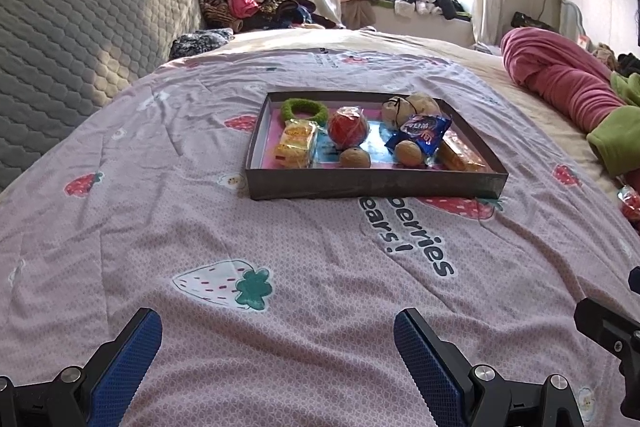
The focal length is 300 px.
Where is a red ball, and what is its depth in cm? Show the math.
Location: (347, 124)
Edges: (335, 111), (360, 144)
Apparent size = sqrt((360 - 335)**2 + (144 - 111)**2) = 41 px
Real size ~ 4.8 cm
Distance = focal length * real size / apparent size = 300 * 4.8 / 41 = 35.1 cm
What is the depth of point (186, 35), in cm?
108.0
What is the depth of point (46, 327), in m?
0.180
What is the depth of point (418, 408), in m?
0.133
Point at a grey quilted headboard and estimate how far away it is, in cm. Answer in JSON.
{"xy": [70, 14], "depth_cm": 48.3}
